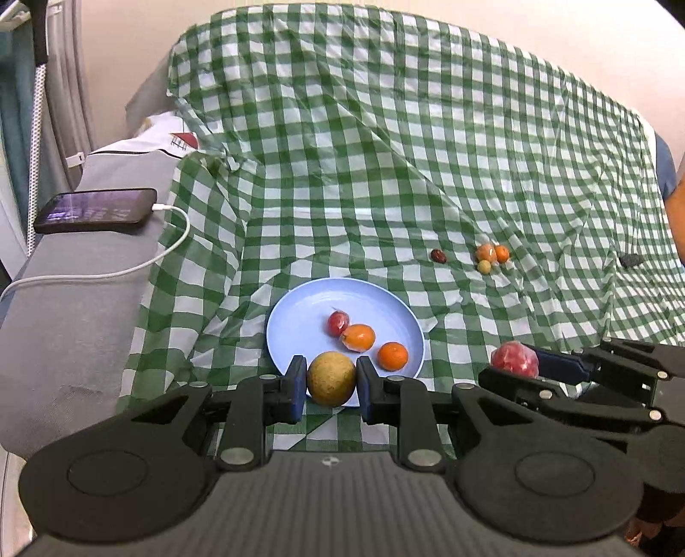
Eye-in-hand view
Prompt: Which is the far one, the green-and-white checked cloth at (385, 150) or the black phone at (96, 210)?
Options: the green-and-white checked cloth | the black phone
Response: the green-and-white checked cloth

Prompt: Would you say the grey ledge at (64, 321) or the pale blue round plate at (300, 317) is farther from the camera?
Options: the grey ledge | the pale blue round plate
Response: the pale blue round plate

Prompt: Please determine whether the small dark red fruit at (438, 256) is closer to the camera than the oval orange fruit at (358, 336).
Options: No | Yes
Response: No

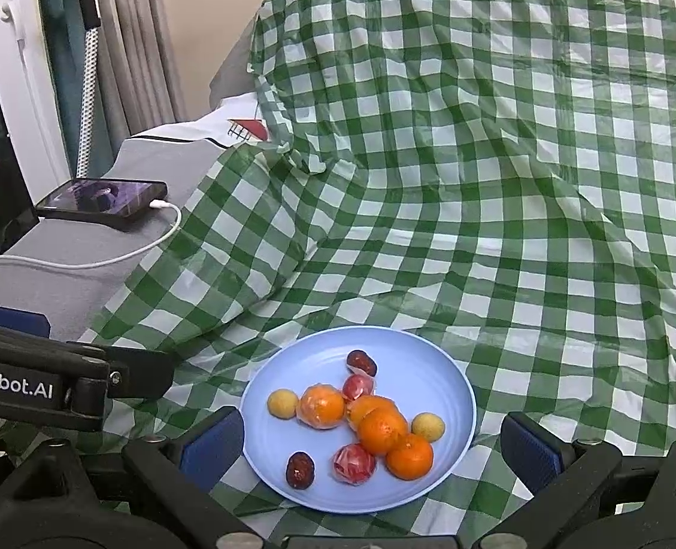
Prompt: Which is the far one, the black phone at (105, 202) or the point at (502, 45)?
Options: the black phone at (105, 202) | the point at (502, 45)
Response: the point at (502, 45)

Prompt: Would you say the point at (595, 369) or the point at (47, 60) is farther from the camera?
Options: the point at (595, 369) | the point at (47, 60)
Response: the point at (47, 60)

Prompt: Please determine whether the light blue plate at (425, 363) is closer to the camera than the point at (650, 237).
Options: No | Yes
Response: Yes

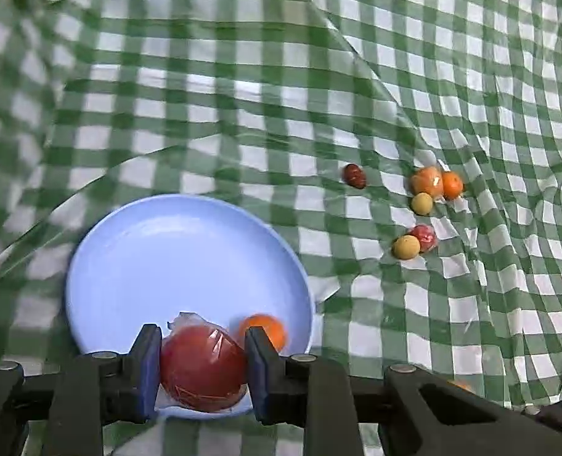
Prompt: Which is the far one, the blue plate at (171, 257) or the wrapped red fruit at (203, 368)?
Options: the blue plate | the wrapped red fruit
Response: the blue plate

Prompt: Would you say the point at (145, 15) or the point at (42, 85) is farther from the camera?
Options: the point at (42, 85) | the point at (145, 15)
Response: the point at (145, 15)

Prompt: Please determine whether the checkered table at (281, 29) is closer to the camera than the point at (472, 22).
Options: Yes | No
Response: Yes

